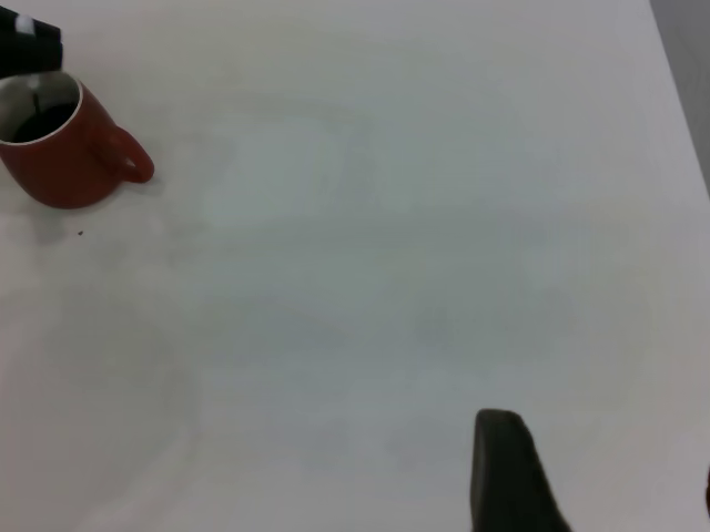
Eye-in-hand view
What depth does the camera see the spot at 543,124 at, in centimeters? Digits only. 59.7
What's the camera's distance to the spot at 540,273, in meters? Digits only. 0.528
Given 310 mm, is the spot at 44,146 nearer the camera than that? No
